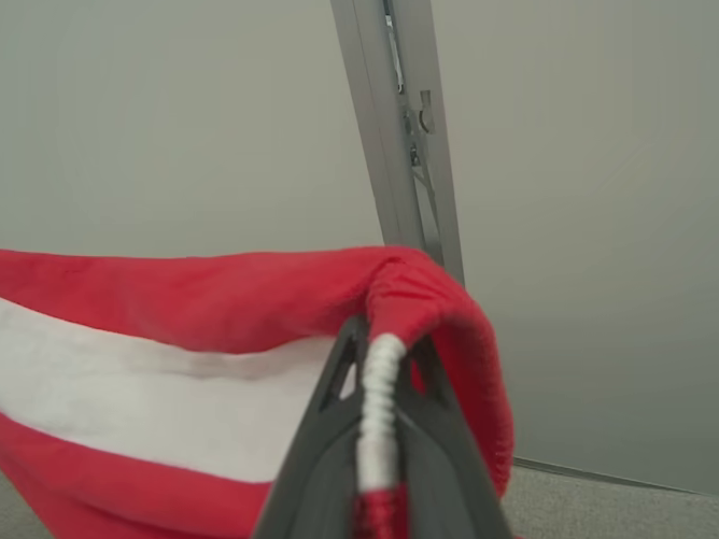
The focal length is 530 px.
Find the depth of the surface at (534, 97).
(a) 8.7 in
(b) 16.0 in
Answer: (b) 16.0 in
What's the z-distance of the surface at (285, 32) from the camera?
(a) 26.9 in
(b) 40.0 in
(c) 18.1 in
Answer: (c) 18.1 in
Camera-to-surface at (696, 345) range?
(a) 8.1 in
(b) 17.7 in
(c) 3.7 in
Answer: (b) 17.7 in
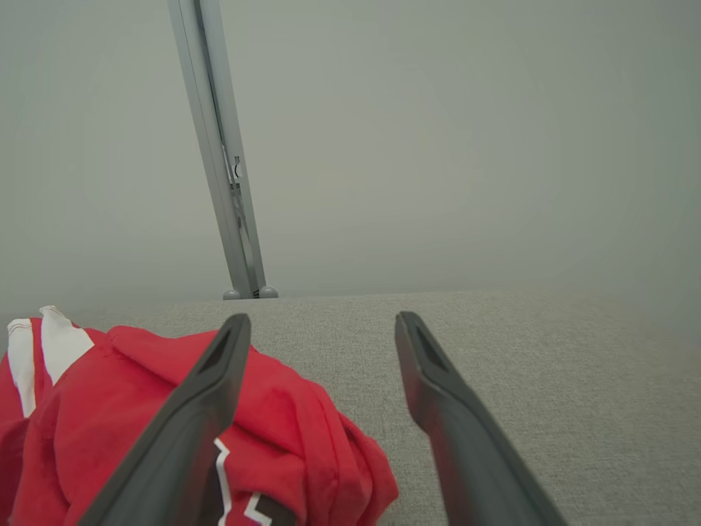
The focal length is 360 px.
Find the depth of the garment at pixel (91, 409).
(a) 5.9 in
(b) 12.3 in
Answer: (a) 5.9 in
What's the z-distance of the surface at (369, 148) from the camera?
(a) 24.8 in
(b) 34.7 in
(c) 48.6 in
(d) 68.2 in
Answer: (a) 24.8 in
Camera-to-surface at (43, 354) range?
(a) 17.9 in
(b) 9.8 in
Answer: (b) 9.8 in
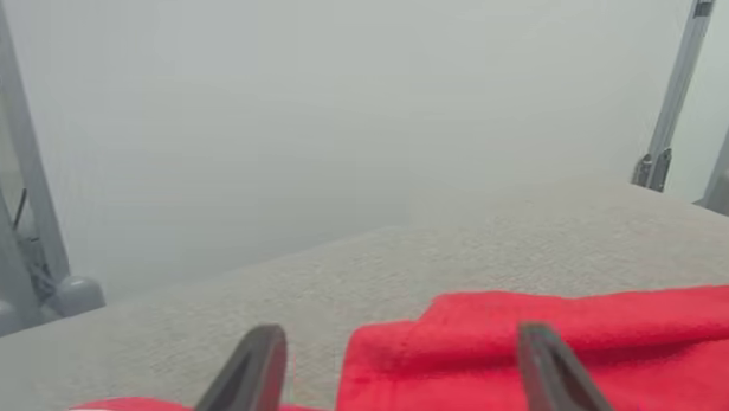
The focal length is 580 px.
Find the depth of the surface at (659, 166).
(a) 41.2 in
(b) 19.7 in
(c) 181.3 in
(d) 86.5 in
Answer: (a) 41.2 in
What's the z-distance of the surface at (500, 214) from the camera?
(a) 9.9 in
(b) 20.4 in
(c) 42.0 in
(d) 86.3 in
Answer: (b) 20.4 in
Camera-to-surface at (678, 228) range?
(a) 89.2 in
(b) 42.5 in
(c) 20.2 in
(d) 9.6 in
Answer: (c) 20.2 in
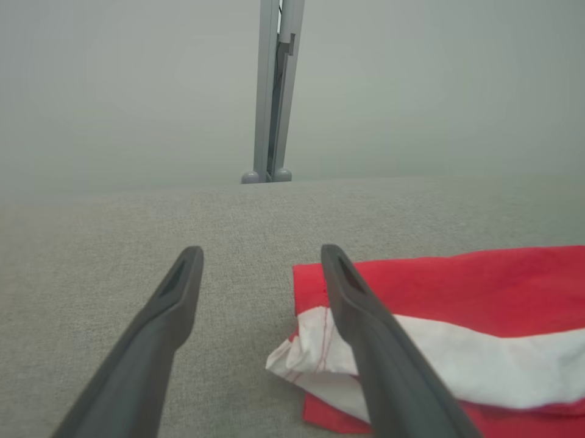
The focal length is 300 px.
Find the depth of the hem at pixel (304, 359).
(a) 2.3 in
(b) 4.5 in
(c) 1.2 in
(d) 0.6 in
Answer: (b) 4.5 in
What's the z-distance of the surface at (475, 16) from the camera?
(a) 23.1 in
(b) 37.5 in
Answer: (a) 23.1 in
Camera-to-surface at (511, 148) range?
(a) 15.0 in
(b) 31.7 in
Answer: (b) 31.7 in
